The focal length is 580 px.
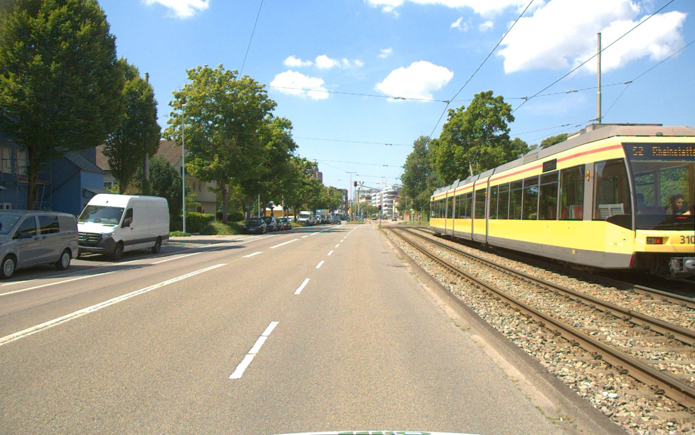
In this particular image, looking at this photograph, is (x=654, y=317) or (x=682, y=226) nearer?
(x=654, y=317)

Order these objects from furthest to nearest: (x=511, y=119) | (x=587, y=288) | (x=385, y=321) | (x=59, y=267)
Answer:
(x=511, y=119), (x=59, y=267), (x=587, y=288), (x=385, y=321)

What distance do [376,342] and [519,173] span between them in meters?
13.7

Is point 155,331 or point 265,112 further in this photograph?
point 265,112

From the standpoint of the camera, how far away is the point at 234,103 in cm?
5437

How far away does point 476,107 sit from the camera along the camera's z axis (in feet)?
246

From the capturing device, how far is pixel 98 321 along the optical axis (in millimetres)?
8432

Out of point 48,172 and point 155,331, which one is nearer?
point 155,331

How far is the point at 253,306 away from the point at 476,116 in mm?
70695

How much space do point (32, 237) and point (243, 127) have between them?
5033 cm

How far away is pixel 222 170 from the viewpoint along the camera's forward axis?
178 feet

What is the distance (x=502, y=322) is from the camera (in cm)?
842

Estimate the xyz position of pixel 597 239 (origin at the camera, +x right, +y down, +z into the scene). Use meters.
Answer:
(5.35, 0.53, 12.82)

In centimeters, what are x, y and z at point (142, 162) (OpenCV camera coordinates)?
(-1456, -342, 4039)

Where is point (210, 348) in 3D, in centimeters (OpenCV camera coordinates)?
(-166, 148, 679)

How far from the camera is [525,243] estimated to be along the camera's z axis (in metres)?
18.7

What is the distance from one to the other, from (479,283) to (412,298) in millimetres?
2740

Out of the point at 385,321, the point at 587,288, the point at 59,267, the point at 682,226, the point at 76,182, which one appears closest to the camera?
the point at 385,321

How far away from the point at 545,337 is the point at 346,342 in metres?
2.57

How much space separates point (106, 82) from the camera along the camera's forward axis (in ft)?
91.5

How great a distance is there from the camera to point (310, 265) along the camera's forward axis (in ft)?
61.7

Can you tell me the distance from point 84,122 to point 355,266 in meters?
16.3

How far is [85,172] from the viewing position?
32.9 m
